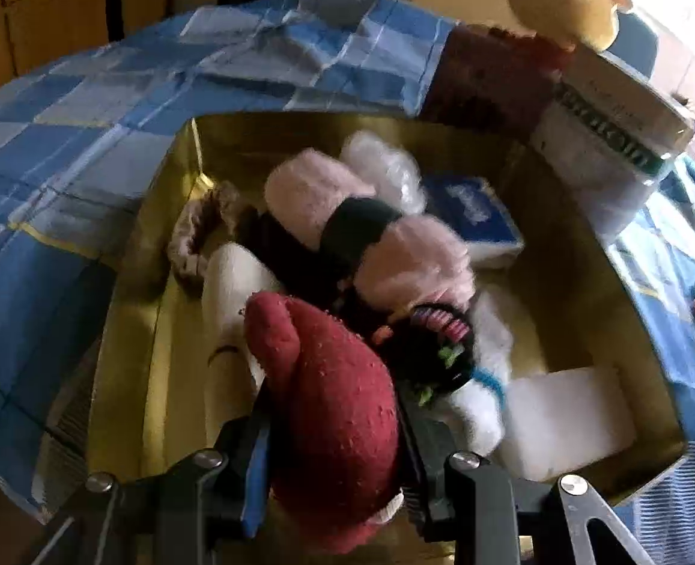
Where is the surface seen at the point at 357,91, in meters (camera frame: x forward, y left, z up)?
(0.397, -0.013, 0.228)

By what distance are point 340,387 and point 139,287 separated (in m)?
0.124

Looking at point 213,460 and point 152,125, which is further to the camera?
point 152,125

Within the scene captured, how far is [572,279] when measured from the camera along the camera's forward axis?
9.11 inches

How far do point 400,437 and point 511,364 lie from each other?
13.4cm

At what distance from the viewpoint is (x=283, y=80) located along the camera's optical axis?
39.5 cm

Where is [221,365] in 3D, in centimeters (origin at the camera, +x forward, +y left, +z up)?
(13.0, 4.7, -3.1)

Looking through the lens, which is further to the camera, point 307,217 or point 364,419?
point 307,217

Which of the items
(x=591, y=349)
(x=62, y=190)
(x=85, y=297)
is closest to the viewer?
(x=85, y=297)

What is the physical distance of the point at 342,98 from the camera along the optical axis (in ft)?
1.222

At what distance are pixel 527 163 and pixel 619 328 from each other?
15.7 cm

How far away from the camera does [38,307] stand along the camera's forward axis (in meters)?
0.172

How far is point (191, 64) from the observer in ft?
1.364

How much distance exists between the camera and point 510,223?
23.4 cm

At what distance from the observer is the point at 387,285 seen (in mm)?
158

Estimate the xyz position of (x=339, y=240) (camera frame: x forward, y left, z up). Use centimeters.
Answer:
(18.5, 0.4, 2.1)

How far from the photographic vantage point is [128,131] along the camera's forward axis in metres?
0.303

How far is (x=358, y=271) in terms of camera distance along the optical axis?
0.175 m

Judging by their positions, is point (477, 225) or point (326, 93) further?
point (326, 93)

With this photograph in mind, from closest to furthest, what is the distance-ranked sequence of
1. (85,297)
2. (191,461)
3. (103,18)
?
(191,461) → (85,297) → (103,18)

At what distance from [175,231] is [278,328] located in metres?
0.142

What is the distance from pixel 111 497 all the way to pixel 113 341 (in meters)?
0.087

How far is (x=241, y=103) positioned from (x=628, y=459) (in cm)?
45.8
